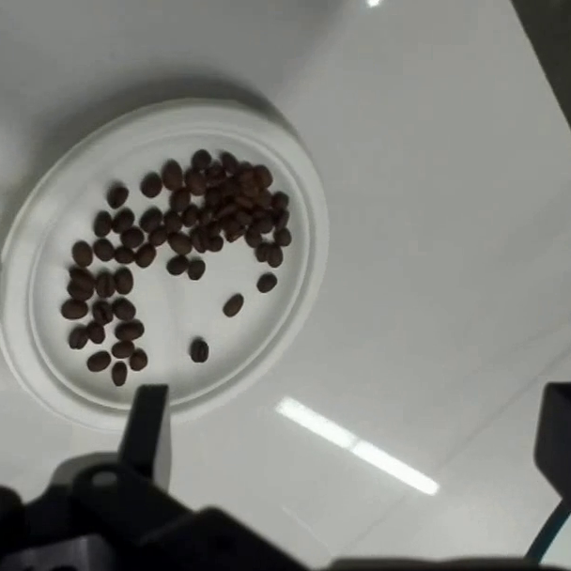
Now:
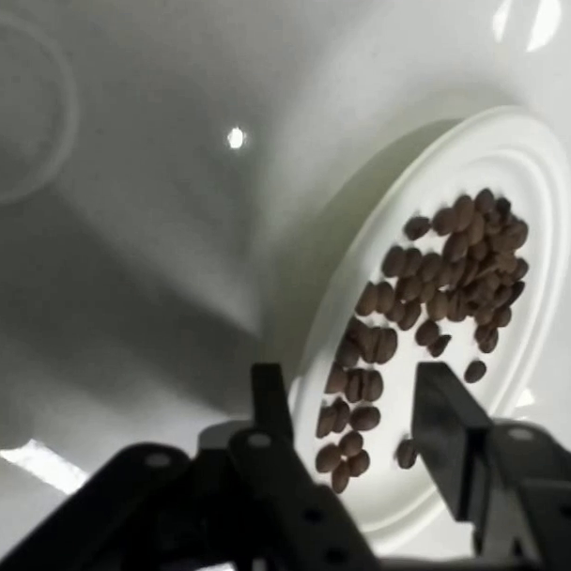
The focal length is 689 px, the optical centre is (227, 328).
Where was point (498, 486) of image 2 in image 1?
on the gripper
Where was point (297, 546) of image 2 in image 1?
on the gripper
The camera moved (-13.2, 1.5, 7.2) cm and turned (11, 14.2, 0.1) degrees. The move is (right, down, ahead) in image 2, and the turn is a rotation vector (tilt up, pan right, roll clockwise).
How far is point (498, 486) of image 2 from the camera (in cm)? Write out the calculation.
Match in image 1: it moves with the camera, so can't triangulate
Depth ≈ 12.1 cm
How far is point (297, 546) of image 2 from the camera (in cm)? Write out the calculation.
Match in image 1: it moves with the camera, so can't triangulate
Depth ≈ 9.0 cm
